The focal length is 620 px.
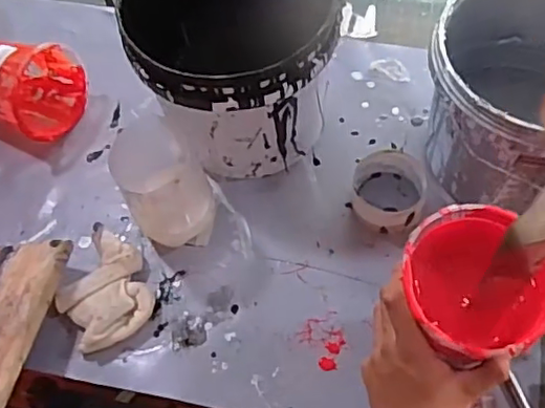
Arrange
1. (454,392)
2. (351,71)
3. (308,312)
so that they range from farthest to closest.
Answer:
(351,71)
(308,312)
(454,392)

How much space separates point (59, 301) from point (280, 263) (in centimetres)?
23.5

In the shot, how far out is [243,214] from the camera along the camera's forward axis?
716 mm

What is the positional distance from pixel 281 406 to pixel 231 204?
22.9cm

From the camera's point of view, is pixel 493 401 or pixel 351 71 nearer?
pixel 493 401

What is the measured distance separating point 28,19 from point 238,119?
42.6cm

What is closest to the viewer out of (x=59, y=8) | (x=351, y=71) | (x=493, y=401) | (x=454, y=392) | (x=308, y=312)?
(x=454, y=392)

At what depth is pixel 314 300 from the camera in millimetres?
668

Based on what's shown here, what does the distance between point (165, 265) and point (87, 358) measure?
0.394 feet

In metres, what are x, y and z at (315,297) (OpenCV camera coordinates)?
(0.047, 0.099, 0.669)

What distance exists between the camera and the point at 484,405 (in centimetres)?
59.4

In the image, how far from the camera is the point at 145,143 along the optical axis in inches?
26.11

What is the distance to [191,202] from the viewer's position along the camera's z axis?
633 mm

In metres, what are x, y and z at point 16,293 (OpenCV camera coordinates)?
(-0.251, 0.087, 0.635)

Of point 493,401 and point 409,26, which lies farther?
point 409,26

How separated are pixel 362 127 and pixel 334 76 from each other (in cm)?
8.2

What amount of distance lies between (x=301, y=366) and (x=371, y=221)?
0.559 feet

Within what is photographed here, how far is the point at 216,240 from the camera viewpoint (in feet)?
2.32

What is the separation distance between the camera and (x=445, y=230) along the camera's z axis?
0.48m

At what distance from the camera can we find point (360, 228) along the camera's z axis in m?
0.69

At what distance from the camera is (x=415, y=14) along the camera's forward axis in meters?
0.83

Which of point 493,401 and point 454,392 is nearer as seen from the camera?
point 454,392

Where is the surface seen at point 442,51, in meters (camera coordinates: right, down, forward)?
(0.157, -0.140, 0.559)
